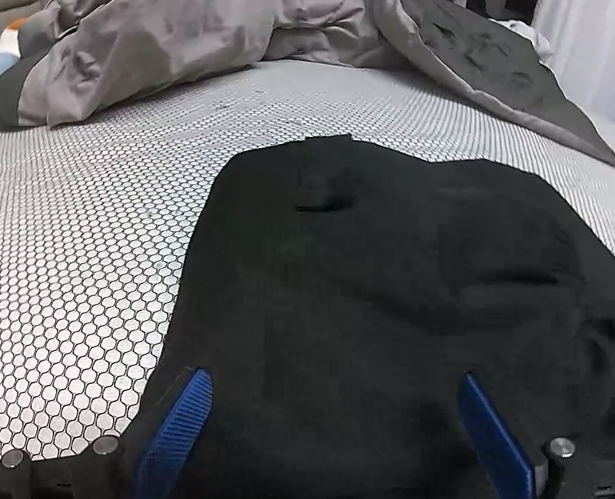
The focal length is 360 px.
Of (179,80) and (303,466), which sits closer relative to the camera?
(303,466)

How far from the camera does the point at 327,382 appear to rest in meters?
0.138

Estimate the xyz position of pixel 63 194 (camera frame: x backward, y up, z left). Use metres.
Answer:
(-0.293, 0.057, 0.243)

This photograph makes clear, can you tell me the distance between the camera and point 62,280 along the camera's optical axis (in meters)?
0.211

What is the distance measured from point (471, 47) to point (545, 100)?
0.826 feet

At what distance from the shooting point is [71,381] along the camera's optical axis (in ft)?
0.508

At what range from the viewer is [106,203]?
286 mm

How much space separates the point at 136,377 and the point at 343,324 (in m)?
0.111

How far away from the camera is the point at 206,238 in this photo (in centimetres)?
19.4

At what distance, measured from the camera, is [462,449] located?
0.115 meters

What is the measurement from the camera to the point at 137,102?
1.594ft

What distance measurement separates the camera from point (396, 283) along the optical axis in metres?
0.171

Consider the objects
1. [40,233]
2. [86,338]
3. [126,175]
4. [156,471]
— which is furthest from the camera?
[126,175]

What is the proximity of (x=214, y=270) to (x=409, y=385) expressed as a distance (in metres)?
0.108

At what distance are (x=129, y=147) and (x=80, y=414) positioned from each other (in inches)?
12.72

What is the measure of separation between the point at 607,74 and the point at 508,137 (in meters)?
2.064

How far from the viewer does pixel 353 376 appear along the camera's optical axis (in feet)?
0.462

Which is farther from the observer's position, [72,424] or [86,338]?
[86,338]

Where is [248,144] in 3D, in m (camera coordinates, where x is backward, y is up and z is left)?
(-0.396, 0.120, 0.068)

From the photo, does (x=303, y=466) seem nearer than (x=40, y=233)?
Yes

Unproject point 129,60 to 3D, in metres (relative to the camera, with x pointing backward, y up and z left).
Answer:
(-0.396, 0.258, 0.245)

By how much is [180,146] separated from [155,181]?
81 mm

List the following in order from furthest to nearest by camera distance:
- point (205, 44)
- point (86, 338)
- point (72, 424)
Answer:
point (205, 44) > point (86, 338) > point (72, 424)
